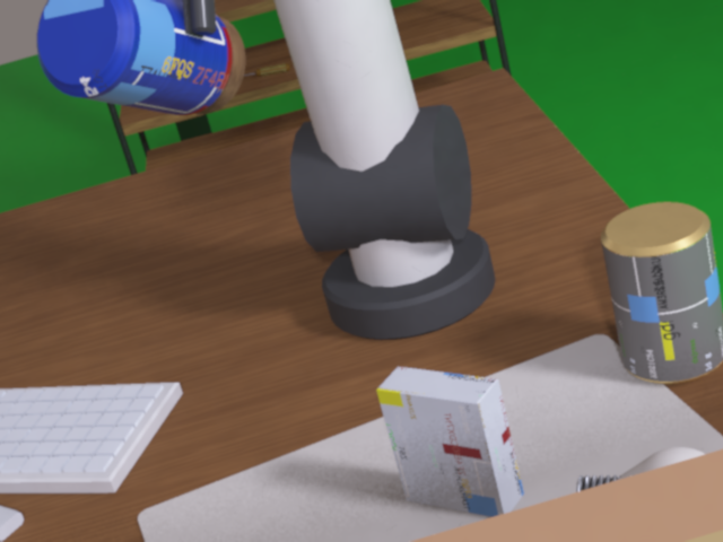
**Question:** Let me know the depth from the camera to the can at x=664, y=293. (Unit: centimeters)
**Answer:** 96.6cm

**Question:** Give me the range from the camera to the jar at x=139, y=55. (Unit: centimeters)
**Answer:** 73.0cm

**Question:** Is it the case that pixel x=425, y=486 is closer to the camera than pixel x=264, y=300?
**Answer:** yep

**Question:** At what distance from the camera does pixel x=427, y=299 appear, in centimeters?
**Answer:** 113.3cm

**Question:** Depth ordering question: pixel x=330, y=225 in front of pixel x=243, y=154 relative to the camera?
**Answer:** yep

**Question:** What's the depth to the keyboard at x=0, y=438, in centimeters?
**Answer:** 112.6cm

